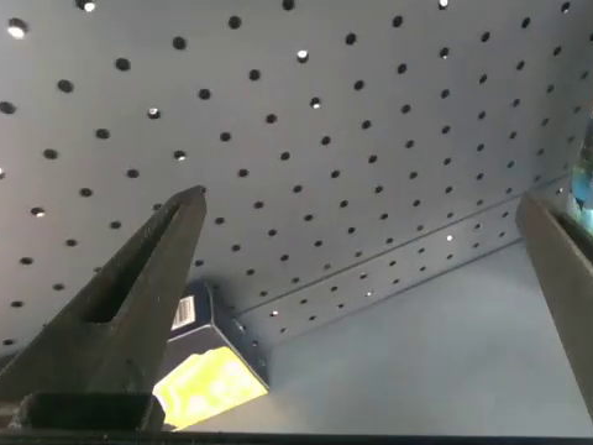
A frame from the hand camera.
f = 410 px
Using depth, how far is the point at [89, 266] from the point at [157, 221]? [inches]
5.7 inches or so.
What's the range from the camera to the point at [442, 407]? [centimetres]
Approximately 26.5 centimetres.
